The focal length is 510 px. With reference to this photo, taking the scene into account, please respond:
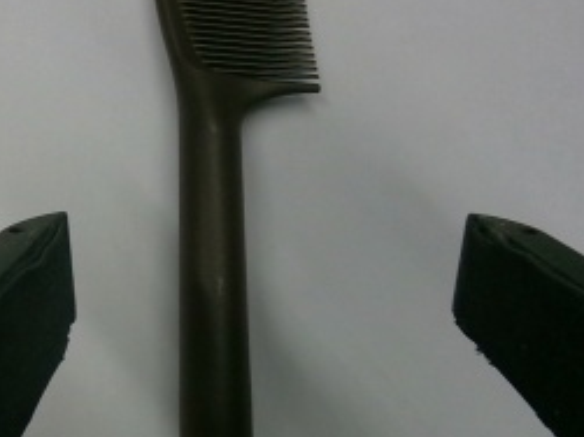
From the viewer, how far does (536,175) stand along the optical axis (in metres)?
0.180

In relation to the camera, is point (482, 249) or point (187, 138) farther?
point (187, 138)

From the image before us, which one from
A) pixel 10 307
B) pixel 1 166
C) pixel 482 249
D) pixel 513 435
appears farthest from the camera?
pixel 513 435

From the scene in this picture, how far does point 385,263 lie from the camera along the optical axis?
6.36 inches

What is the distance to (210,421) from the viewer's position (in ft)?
0.408

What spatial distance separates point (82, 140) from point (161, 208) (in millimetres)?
32

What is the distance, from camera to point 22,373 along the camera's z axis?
0.227 ft

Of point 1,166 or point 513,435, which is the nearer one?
point 1,166

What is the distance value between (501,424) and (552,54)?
0.417ft

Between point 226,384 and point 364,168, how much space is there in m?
0.080

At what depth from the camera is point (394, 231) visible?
0.539ft

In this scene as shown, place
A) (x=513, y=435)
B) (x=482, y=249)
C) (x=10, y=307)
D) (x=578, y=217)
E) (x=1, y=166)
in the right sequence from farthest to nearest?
(x=578, y=217) → (x=513, y=435) → (x=1, y=166) → (x=482, y=249) → (x=10, y=307)

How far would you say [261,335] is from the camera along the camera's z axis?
0.485 feet

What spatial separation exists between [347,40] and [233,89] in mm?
49

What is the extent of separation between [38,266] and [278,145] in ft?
0.323

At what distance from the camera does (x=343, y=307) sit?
0.510 feet

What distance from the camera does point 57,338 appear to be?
0.082 m

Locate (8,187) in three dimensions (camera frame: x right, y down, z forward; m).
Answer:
(-0.083, -0.009, 0.139)

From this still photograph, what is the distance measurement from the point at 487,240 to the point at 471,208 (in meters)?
0.087

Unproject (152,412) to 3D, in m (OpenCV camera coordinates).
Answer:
(-0.039, 0.054, 0.137)

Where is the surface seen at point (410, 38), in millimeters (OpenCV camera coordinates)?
(40, -62, 180)

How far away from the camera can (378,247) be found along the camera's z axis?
6.37 inches

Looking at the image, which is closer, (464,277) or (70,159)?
(464,277)
